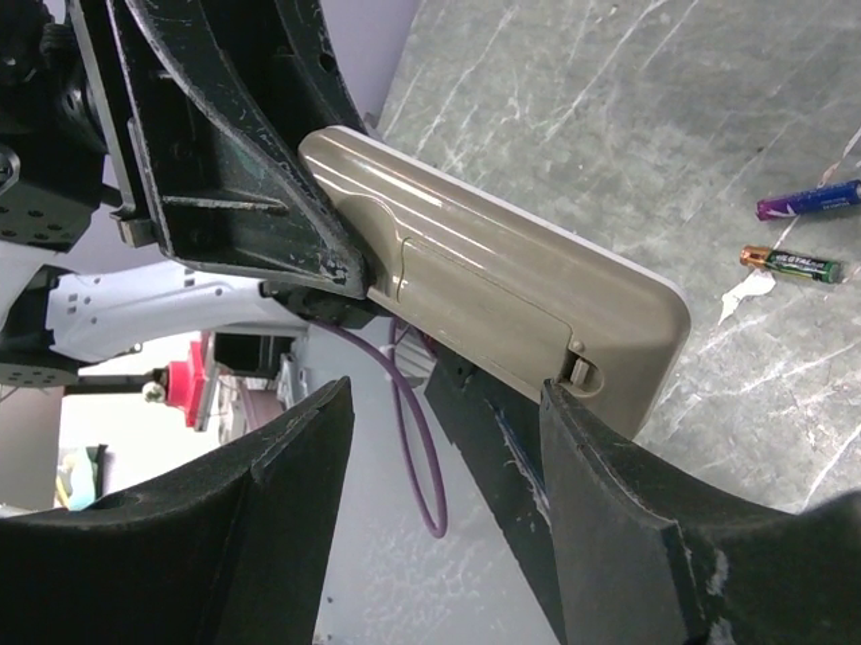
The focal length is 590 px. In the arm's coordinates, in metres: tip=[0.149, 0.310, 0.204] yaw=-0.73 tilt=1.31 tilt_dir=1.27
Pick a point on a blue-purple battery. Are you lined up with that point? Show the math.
Blue-purple battery: pixel (838, 195)
Spot straight below the gripper: (829, 413)
Error right in the picture ≈ 0.020 m
Error up in the picture ≈ 0.090 m
Picture right, in the arm's axes = (cos(yaw), sin(yaw)) = (cos(-0.73), sin(-0.73)) = (0.745, -0.667)
Picture up, in the arm's axes = (-sin(yaw), cos(yaw)) = (0.667, 0.745)
Move = error right * picture right + error up * picture up = 0.020 * (0.745, -0.667) + 0.090 * (0.667, 0.745) = (0.075, 0.054) m
New position = tip + move = (0.149, 0.310) + (0.075, 0.054) = (0.224, 0.364) m
Distance to move = sqrt(0.075^2 + 0.054^2) = 0.092 m
Lined up (within 0.02 m)? 0.092 >= 0.02, so no
